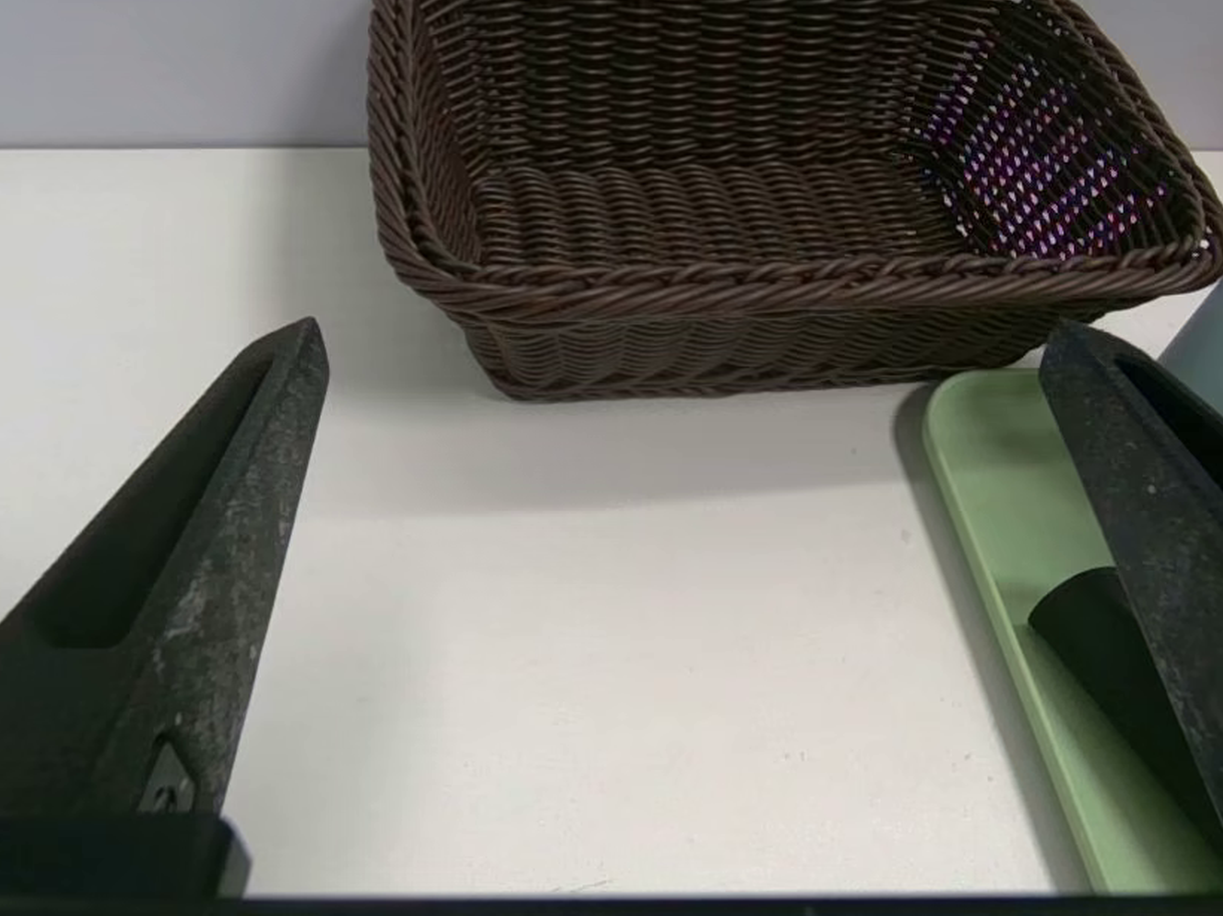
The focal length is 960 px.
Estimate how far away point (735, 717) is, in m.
0.309
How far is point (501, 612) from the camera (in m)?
0.325
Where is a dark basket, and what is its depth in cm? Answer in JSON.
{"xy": [754, 158], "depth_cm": 47.1}
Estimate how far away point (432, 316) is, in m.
0.405
